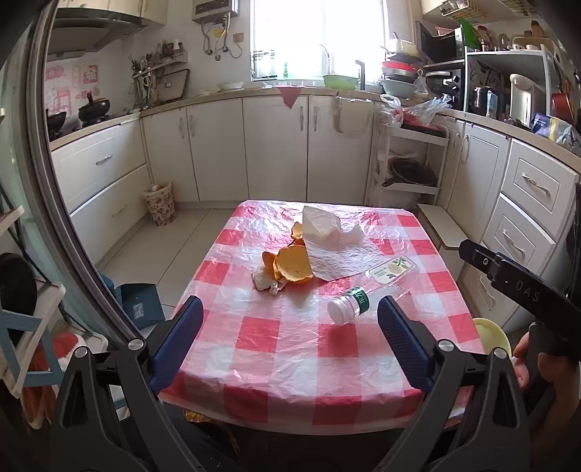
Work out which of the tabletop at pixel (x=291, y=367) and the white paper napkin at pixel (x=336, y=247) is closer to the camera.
the tabletop
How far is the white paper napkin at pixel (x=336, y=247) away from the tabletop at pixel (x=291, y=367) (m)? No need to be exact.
0.26 m
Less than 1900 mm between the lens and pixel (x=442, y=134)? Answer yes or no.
yes
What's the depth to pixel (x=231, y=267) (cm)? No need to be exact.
40 cm
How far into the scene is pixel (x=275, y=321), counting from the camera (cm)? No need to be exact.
31 cm
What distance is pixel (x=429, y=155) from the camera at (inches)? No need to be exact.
42 in
